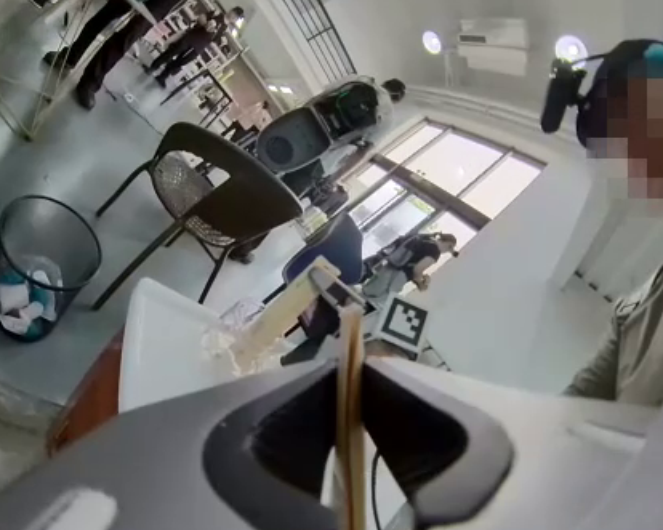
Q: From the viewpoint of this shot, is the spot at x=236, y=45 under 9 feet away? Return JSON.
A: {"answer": false}
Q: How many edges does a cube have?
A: Twelve edges
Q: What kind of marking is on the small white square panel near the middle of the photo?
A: A black-and-white blocky marker pattern
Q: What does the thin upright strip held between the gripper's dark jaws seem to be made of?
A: It seems to be made of wood.
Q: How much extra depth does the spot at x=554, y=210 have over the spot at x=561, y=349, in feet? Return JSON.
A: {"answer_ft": 2.0}
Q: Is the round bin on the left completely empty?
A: No, there is crumpled rubbish in it.
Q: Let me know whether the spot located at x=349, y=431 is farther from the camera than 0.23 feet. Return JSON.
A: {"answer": true}
